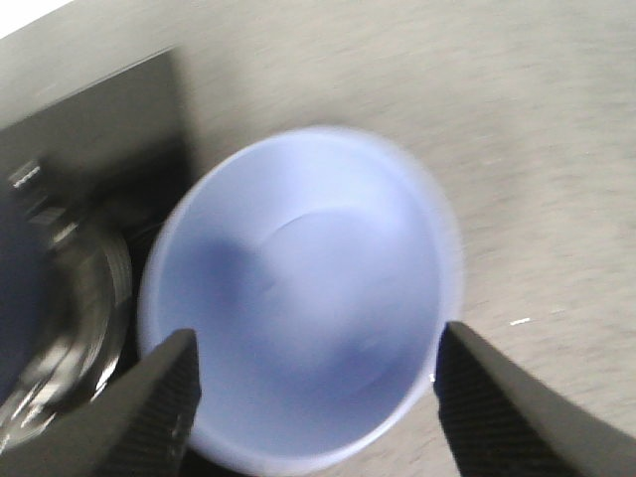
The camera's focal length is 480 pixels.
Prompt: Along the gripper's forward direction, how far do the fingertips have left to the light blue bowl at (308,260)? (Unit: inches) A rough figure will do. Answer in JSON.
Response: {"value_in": 7}

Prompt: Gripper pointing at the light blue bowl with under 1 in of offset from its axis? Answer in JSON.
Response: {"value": false}

